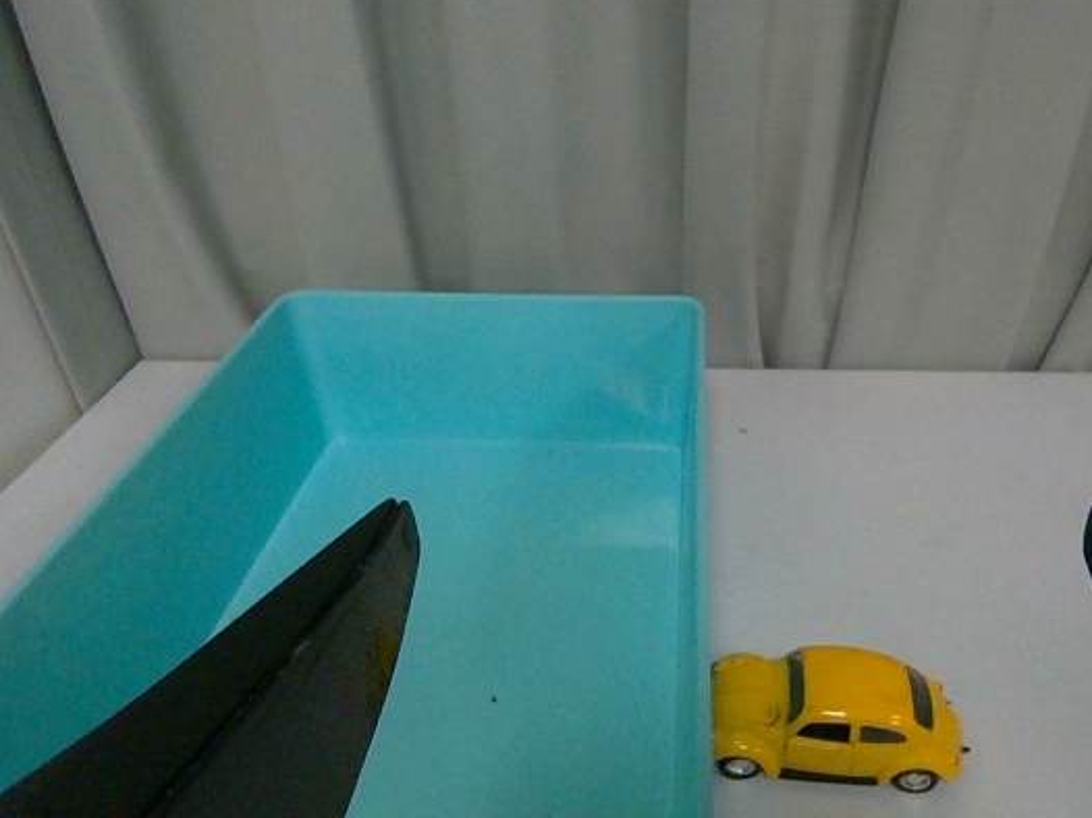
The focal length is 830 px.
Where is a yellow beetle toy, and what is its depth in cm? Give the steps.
Pixel: (835, 717)
Edges: (833, 778), (845, 646)
Apparent span = sqrt((845 - 833)^2 + (778 - 646)^2) = 133 px
Real span: about 5.0 cm
Distance from the camera = focal length * real span / apparent span = 830 * 5.0 / 133 = 31.2 cm
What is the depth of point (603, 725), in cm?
34.4
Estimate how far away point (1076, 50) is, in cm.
44.0
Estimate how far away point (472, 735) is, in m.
0.342
